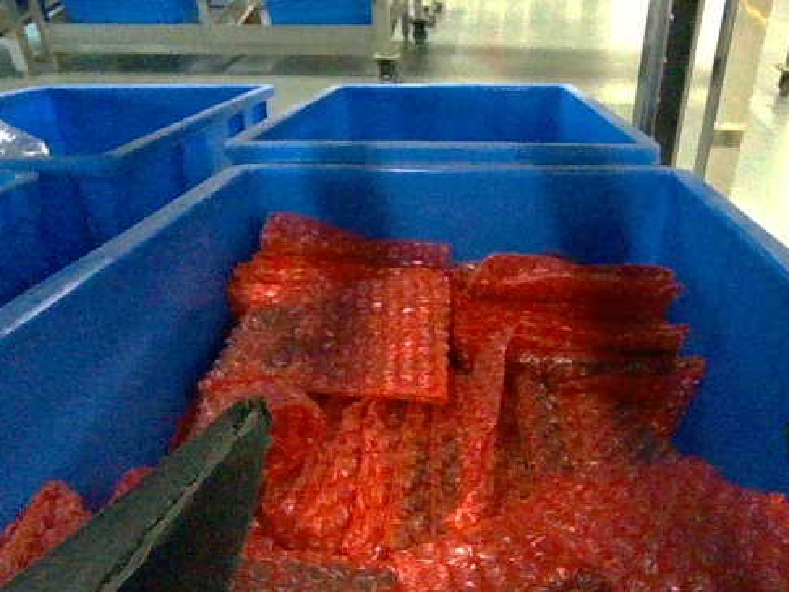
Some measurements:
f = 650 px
At which pixel can you see any red bags, and how far away, in millimetres? It may not be in the frame, in which case answer 'N/A'.
Answer:
<472, 370>, 368 mm
